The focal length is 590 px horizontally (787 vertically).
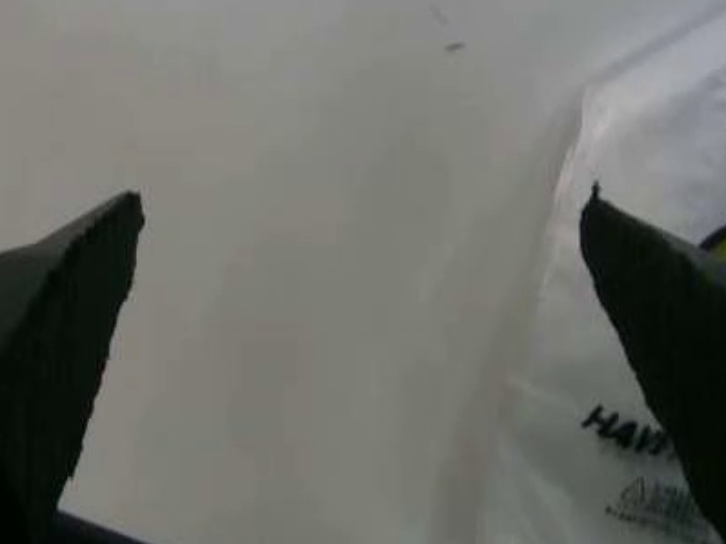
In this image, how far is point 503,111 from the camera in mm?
414

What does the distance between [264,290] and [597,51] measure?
0.874ft

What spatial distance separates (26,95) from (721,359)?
445mm

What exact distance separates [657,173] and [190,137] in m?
0.311

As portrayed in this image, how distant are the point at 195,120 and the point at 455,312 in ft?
0.725

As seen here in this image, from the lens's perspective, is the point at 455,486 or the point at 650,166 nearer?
the point at 650,166

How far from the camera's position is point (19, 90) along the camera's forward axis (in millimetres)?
405

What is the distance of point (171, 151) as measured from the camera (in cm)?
42.0

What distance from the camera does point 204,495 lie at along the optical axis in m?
0.517

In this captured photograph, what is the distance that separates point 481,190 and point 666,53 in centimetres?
13.5

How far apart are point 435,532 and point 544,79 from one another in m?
0.293

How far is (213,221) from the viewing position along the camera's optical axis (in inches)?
17.20

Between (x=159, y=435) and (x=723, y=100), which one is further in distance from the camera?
(x=159, y=435)

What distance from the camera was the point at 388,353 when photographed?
471 millimetres

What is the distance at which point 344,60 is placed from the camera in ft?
1.317

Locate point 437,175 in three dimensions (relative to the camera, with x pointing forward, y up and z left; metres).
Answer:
(0.427, 0.052, -0.053)

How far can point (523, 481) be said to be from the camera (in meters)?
0.415

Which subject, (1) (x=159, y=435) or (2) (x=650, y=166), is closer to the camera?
(2) (x=650, y=166)

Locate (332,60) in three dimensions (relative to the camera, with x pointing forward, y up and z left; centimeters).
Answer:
(40.1, 10.9, 2.1)

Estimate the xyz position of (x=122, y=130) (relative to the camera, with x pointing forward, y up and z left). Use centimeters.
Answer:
(41.5, 7.8, 17.5)

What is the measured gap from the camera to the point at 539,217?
435 mm
